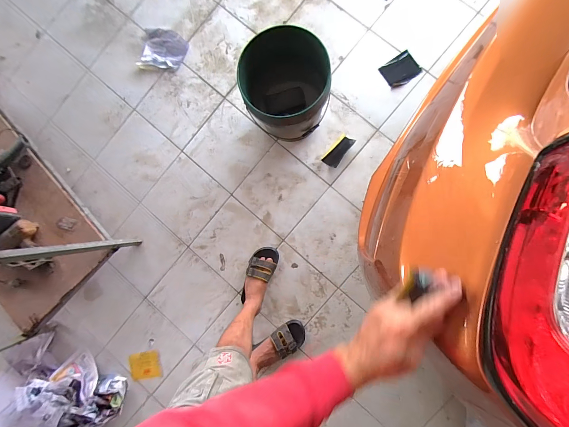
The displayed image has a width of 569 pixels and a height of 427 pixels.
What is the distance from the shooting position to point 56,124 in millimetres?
1293

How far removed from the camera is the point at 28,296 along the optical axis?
3.805ft

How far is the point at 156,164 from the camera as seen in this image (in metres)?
1.234

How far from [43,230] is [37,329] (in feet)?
1.320

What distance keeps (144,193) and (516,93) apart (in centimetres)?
128.7

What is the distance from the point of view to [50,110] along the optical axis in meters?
1.303

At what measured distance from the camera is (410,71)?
1.103 meters

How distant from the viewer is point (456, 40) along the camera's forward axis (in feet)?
3.581

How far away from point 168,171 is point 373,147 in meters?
0.898

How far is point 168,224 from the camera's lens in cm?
122.4

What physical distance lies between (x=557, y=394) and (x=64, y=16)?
2004 mm

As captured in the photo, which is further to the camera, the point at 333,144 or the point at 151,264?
the point at 151,264

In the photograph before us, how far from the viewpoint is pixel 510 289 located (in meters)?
0.311

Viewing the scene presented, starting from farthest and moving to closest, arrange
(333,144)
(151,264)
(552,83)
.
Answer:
(151,264)
(333,144)
(552,83)

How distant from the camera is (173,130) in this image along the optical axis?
4.040 feet

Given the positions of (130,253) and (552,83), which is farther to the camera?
(130,253)

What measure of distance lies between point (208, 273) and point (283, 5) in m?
1.211

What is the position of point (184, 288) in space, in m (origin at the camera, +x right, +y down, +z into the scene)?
(-0.445, 0.336, 1.221)

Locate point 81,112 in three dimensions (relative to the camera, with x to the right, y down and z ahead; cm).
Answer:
(-95.1, -47.4, 128.1)

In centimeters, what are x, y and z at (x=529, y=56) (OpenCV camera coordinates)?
(39.9, -25.7, 44.7)

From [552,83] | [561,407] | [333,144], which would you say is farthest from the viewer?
[333,144]

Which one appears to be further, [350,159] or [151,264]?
[151,264]

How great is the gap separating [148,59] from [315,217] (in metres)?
1.036
